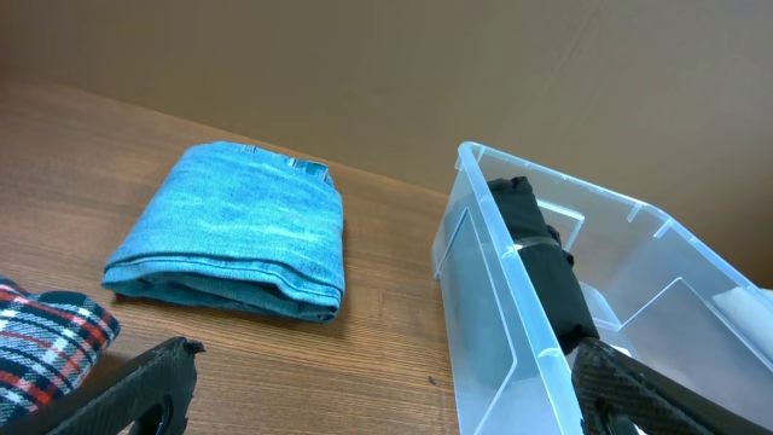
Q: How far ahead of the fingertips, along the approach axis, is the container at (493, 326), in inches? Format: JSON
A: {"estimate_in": 5.0}
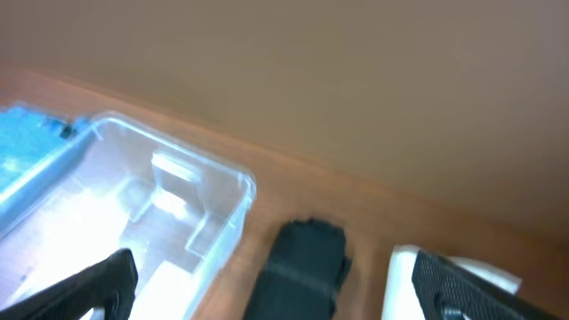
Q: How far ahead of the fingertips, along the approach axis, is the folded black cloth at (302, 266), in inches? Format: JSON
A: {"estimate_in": 9.6}
